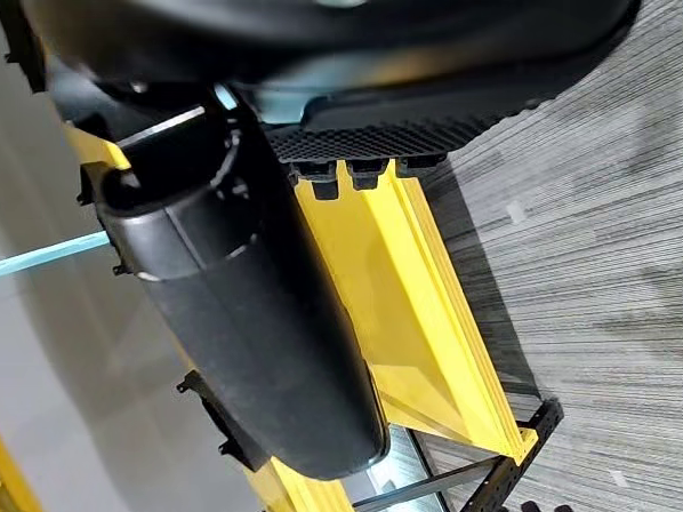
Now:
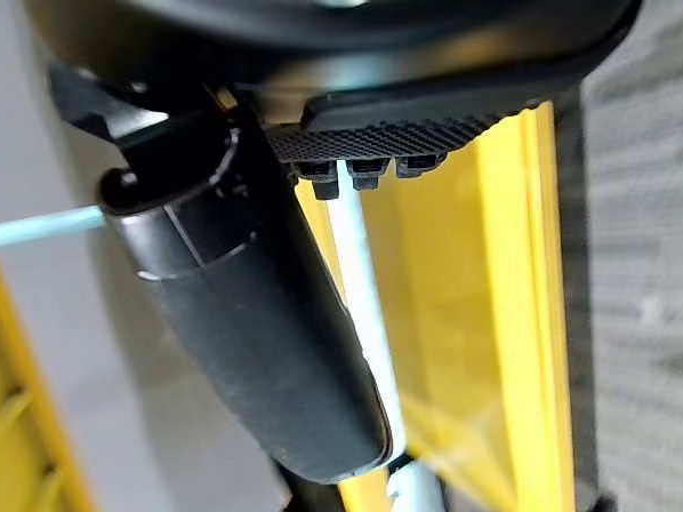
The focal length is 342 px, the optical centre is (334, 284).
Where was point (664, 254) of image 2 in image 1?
[508, 157]
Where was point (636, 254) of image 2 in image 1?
[490, 165]
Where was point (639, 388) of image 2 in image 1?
[533, 283]
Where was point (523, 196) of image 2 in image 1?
hidden
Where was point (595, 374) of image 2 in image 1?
[500, 285]
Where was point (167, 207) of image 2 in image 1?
on the gripper
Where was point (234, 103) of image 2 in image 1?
on the gripper
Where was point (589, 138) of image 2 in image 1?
hidden
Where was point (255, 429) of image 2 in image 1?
on the gripper
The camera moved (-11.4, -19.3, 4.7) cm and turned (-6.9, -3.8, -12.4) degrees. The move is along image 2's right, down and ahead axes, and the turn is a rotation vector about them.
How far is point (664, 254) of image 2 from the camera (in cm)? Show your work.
Match in image 1: (508, 157)
Lens distortion: small
Corrected for the turn = (508, 157) rotated by (6.9, 3.8, 12.4) degrees = (577, 149)
Disparity in y = 149 - 254 = -105 px
Pixels from centre = 149 - 284 = -135 px
Depth = (focal length · move down - pixels from centre · move ahead) / disparity = (342 · (-19.3) - (-135) · 4.7) / (-105) = (-6600.6 - (-634.5)) / (-105) = -5966.1 / (-105) = 56.8 cm
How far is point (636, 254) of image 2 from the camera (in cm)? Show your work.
Match in image 1: (490, 165)
Lens distortion: small
Corrected for the turn = (490, 165) rotated by (6.9, 3.8, 12.4) degrees = (555, 154)
Disparity in y = 154 - 254 = -100 px
Pixels from centre = 154 - 284 = -130 px
Depth = (focal length · move down - pixels from centre · move ahead) / disparity = (342 · (-19.3) - (-130) · 4.7) / (-100) = (-6600.6 - (-611)) / (-100) = -5989.6 / (-100) = 59.9 cm
